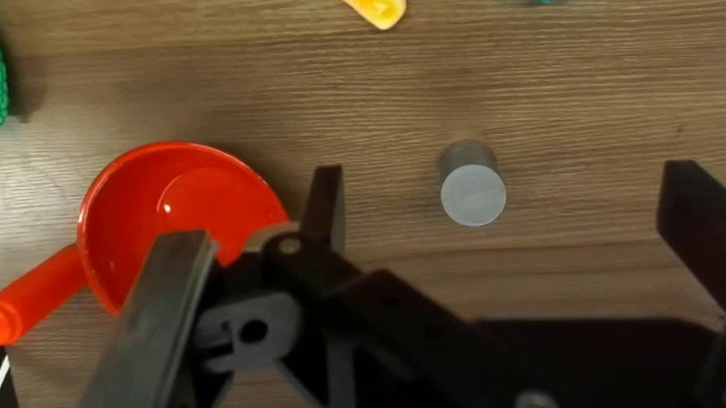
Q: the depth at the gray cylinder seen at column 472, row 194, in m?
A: Approximately 0.385 meters
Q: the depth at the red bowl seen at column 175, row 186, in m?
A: Approximately 0.459 meters
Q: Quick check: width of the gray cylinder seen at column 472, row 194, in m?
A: Approximately 0.040 meters
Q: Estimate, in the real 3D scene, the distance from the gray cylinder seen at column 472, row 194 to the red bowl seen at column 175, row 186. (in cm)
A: Approximately 23.7 centimeters
